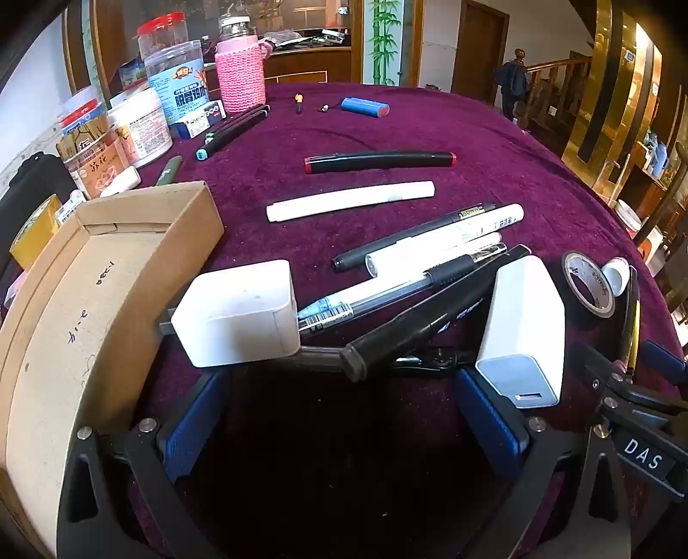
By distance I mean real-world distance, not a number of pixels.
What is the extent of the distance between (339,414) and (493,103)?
17.515ft

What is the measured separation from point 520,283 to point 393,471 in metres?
0.099

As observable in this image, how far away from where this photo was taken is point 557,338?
86 mm

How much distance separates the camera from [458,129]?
30.8cm

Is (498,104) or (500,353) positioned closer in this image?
(500,353)

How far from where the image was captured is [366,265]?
149 millimetres

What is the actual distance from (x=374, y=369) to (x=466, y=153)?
27.9 centimetres

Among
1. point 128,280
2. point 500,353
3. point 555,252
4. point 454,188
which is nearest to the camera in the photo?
point 500,353

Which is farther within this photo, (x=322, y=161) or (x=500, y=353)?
(x=322, y=161)

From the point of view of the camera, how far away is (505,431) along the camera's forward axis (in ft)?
0.207

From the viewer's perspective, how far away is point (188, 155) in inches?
10.23

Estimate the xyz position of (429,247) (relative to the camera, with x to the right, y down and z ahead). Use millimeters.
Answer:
(50, -24, 145)

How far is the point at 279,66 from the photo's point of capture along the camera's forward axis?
0.760 metres

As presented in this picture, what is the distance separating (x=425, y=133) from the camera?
0.283 m

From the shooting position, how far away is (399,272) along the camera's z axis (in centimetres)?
13.7

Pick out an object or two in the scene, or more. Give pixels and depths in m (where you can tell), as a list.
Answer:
- blue battery pack (366, 108): 0.313 m
- open cardboard box (95, 275)
- pink knitted bottle (241, 73): 0.293 m
- black red-capped marker (381, 161): 0.214 m
- white marker (351, 201): 0.177 m

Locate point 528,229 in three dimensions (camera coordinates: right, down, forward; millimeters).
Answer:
(153, -49, 175)
